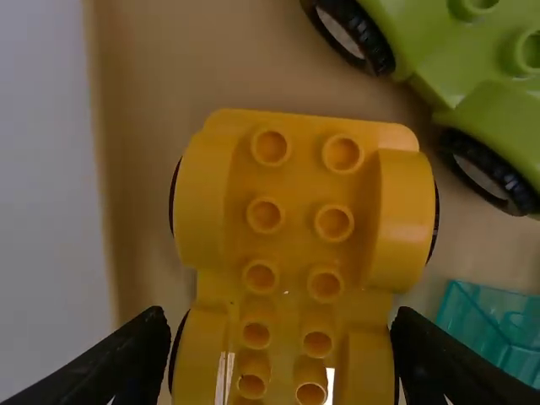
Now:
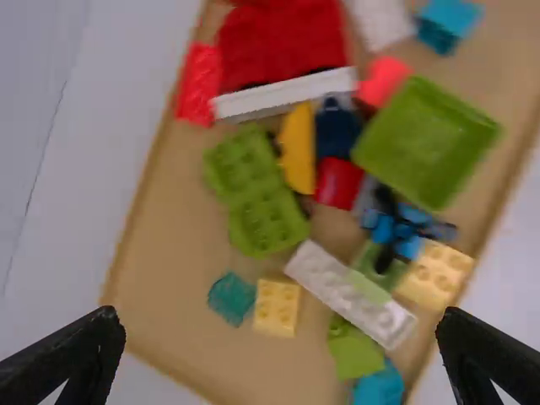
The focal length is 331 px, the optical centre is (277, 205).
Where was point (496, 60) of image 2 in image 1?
out of view
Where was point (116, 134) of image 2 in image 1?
out of view
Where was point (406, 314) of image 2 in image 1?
out of view
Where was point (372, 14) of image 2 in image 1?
out of view
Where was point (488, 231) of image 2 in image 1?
out of view
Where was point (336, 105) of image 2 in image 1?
out of view
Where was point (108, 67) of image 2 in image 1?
out of view
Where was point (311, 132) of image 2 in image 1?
out of view
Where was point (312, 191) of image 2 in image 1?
out of view
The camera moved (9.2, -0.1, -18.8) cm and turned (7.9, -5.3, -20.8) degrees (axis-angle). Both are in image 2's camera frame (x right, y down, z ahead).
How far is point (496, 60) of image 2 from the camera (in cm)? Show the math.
In image 1: out of view, so can't triangulate
Estimated depth ≈ 22.6 cm
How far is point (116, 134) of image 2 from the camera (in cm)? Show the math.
In image 1: out of view, so can't triangulate
Estimated depth ≈ 30.7 cm
